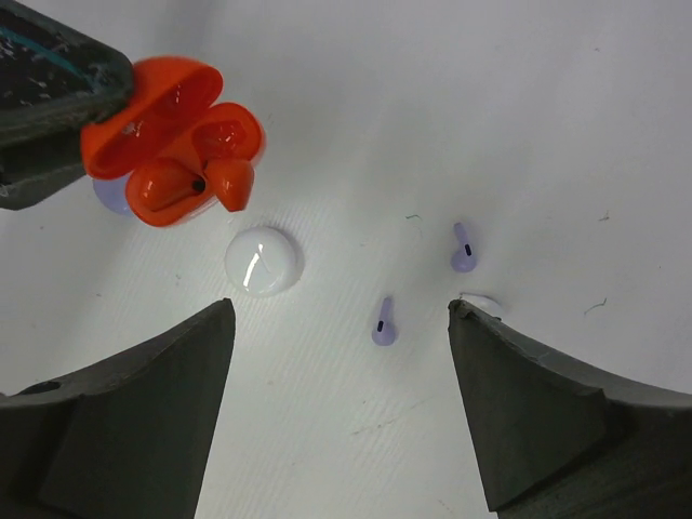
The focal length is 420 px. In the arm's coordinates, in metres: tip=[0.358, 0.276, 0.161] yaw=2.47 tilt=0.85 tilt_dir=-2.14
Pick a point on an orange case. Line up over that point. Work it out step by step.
Orange case: at (188, 150)
Spot straight below the gripper: (367, 274)
Gap right in the image ~ -0.043 m
Gap up in the image ~ 0.051 m
Image right, in the arm's axes = (cos(yaw), sin(yaw)) = (cos(2.47), sin(2.47)) = (-0.783, 0.622)
Image up, in the arm's axes = (-sin(yaw), cos(yaw)) = (-0.622, -0.783)
Move = gap right * image right + gap up * image up = -0.043 * (-0.783, 0.622) + 0.051 * (-0.622, -0.783) = (0.002, -0.067) m
New position = tip + move = (0.358, 0.276) + (0.002, -0.067) = (0.360, 0.209) m
Length of the move = sqrt(0.002**2 + (-0.067)**2) = 0.067 m
Already lined up (within 0.02 m)? 0.067 >= 0.02, so no
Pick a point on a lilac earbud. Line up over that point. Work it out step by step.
Lilac earbud: at (465, 258)
Spot straight below the gripper: (367, 274)
Gap right in the image ~ 0.065 m
Gap up in the image ~ 0.012 m
Image right, in the arm's axes = (cos(yaw), sin(yaw)) = (cos(2.47), sin(2.47)) = (-0.783, 0.622)
Image up, in the arm's axes = (-sin(yaw), cos(yaw)) = (-0.622, -0.783)
Move = gap right * image right + gap up * image up = 0.065 * (-0.783, 0.622) + 0.012 * (-0.622, -0.783) = (-0.058, 0.031) m
New position = tip + move = (0.358, 0.276) + (-0.058, 0.031) = (0.300, 0.307) m
Length of the move = sqrt((-0.058)**2 + 0.031**2) = 0.066 m
Already lined up (within 0.02 m)? 0.066 >= 0.02, so no
